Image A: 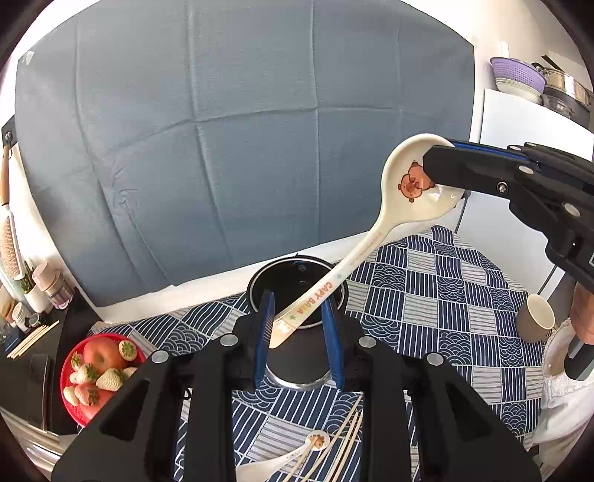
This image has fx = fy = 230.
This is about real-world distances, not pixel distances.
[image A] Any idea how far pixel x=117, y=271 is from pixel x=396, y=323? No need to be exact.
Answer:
56 cm.
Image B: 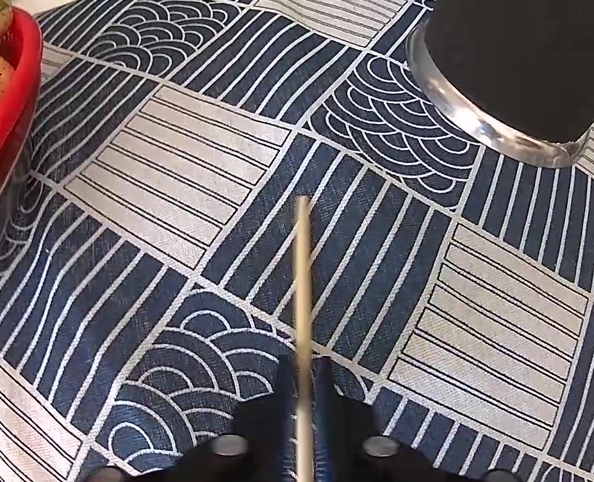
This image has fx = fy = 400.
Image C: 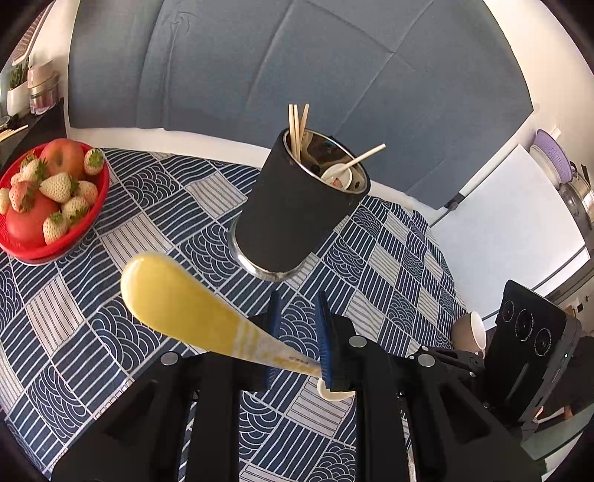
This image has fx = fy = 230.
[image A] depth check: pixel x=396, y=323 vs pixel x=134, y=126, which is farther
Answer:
Pixel x=396, y=323.
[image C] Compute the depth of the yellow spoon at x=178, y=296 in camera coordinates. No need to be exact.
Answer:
4 cm.
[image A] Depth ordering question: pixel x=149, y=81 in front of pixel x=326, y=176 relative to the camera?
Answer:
Yes.
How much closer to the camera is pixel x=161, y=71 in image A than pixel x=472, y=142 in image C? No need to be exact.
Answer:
26 cm.
